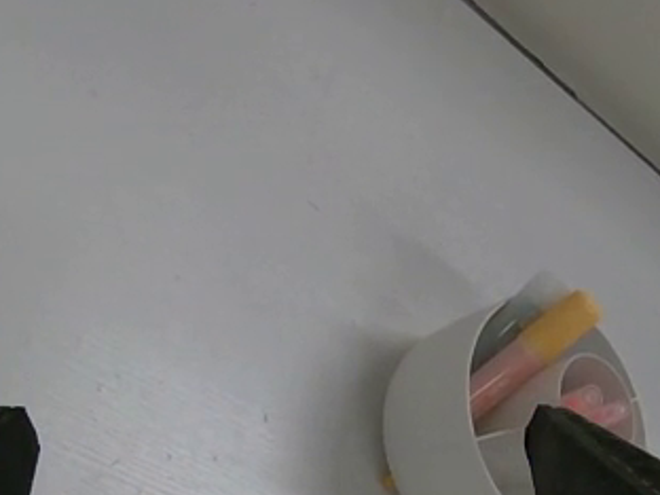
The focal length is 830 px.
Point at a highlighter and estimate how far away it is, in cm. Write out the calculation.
Pixel: (572, 316)
Opposite edges: (470, 401), (593, 298)
Span in the image = √((593 − 470)² + (401 − 298)²) = 160 px
Actual span ≈ 8.6 cm
Depth = focal length × actual span / span in the image = 830 × 8.6 / 160 = 44.6 cm
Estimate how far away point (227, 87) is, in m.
0.520
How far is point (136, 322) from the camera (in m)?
0.441
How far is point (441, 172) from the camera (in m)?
0.609
